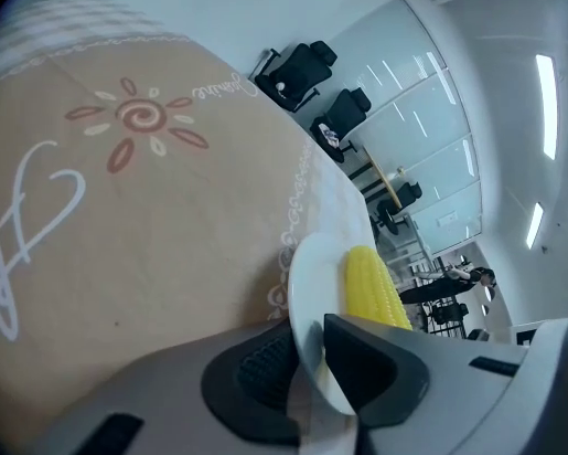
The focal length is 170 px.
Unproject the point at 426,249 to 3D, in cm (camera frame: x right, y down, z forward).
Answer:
(245.4, 36.2, 225.2)

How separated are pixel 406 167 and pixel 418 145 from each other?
1.317ft

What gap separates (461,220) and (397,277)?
200.3 centimetres

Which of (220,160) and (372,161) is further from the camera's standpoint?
(372,161)

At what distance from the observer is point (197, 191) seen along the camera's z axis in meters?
0.112

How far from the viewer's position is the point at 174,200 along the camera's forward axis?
98 mm

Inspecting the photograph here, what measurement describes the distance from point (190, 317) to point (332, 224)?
0.186 metres

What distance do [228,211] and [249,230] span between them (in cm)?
2.0

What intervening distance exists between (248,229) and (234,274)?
3.7 cm

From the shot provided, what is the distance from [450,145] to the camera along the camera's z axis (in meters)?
1.674

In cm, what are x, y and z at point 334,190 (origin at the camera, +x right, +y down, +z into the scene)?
(8.7, -6.5, 27.7)

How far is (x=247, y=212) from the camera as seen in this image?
13.2 centimetres

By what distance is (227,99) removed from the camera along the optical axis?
7.43 inches

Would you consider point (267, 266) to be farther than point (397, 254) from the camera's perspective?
No

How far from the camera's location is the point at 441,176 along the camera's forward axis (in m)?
2.029

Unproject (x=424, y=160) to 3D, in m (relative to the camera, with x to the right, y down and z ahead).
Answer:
(2.164, -1.104, 1.987)

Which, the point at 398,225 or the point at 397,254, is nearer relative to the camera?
the point at 398,225

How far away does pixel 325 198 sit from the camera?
238mm

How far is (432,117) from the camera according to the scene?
5.068ft

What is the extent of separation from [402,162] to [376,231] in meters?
1.271

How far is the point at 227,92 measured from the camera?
0.649 ft

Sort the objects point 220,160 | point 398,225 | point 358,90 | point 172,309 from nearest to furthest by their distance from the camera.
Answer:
point 172,309 < point 220,160 < point 358,90 < point 398,225

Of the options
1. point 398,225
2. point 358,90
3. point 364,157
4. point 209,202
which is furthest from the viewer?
point 398,225
